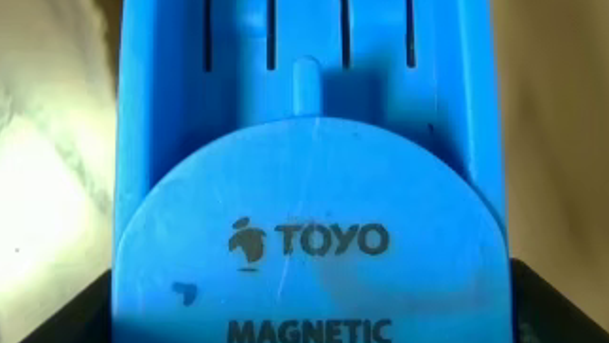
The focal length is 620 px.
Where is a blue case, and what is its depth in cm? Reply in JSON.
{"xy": [313, 288], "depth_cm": 7.3}
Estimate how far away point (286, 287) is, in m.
0.073
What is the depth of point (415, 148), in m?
0.076
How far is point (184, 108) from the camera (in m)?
0.088
